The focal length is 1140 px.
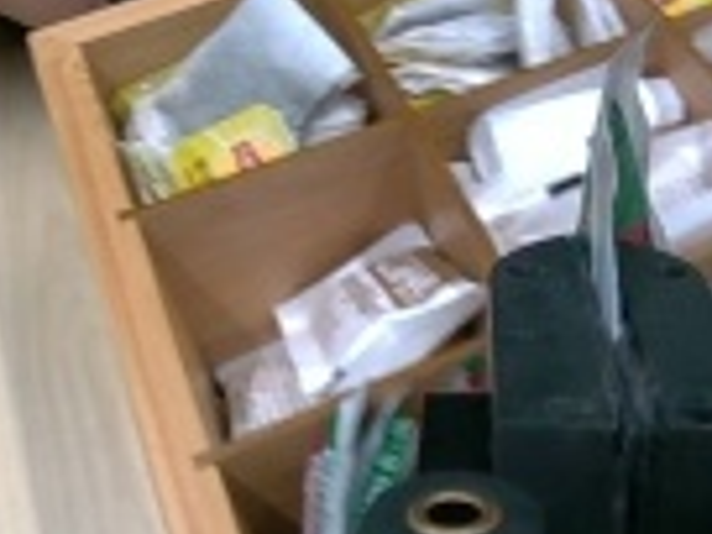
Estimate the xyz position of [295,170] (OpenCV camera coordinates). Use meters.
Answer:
(-0.013, -0.023, 0.271)

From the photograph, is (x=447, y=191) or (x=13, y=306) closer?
(x=447, y=191)

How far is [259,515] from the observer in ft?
0.760

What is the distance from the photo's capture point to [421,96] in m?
0.303

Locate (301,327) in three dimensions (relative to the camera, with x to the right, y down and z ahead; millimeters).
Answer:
(-13, 15, 296)

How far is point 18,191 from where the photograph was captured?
1.257 ft

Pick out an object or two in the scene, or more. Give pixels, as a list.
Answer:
- thin tea packet [609,191]

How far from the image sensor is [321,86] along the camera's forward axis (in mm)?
289

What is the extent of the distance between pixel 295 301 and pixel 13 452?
0.292ft

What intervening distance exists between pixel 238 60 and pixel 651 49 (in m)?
0.106

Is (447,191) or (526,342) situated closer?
(526,342)

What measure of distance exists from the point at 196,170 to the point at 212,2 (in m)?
0.049

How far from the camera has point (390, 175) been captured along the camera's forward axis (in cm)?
28.1

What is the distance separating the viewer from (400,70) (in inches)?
12.33

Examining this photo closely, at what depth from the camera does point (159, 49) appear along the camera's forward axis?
31.7 cm

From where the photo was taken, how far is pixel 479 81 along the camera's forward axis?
11.87 inches

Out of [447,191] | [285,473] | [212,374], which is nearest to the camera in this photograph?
[285,473]
